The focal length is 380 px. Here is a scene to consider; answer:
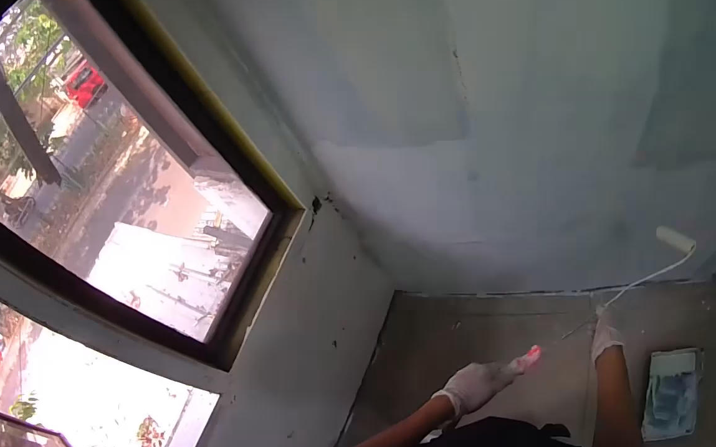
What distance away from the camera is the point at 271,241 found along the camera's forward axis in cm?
104.5

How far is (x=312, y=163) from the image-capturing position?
3.354 ft

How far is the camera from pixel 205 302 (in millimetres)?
2608

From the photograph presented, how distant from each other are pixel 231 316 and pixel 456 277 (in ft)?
3.180

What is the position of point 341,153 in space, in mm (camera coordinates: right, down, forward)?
(-42, -179, 969)

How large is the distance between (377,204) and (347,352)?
2.007ft

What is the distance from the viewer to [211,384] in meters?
0.833

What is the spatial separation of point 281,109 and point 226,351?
614mm

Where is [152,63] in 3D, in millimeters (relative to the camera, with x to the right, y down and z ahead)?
(-395, -303, 616)

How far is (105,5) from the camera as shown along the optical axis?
506 mm

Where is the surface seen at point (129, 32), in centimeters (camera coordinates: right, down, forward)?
(-42.3, -34.9, 55.5)

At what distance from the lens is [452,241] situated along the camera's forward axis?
137.6 centimetres

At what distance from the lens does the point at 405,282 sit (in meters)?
1.608

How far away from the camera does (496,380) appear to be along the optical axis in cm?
58.5

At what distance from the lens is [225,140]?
803 mm

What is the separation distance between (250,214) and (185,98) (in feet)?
2.541
